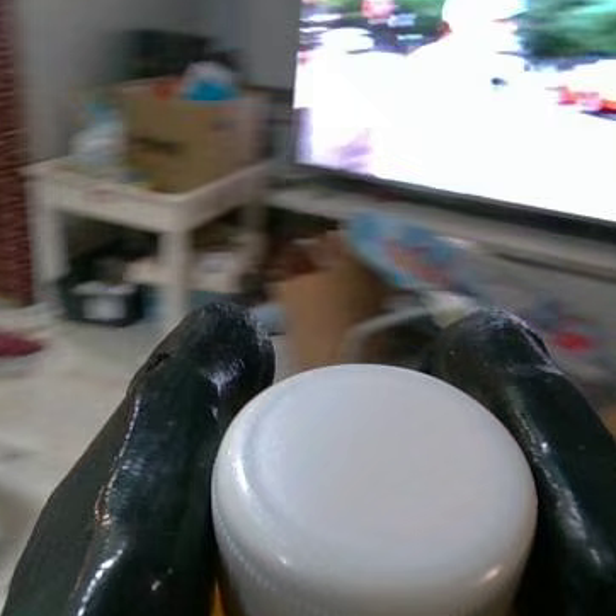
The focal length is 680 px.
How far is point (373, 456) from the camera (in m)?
0.063
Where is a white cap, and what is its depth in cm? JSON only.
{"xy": [375, 496], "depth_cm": 6.0}
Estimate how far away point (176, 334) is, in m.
0.093
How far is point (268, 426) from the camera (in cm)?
6.5
